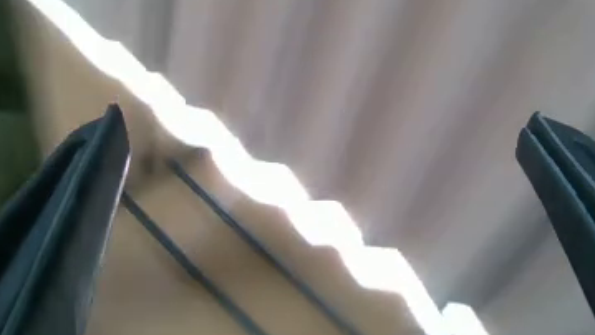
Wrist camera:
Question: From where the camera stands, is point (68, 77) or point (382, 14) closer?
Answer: point (382, 14)

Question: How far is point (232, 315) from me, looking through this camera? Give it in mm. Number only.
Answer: 1080

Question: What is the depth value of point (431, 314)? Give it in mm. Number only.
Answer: 1177

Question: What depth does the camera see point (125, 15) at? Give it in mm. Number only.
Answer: 1303

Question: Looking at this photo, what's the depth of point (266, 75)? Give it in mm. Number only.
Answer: 1172

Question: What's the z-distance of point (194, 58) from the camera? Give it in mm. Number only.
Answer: 1264

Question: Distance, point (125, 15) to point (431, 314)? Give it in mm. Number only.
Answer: 995

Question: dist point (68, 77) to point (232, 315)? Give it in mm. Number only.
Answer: 805

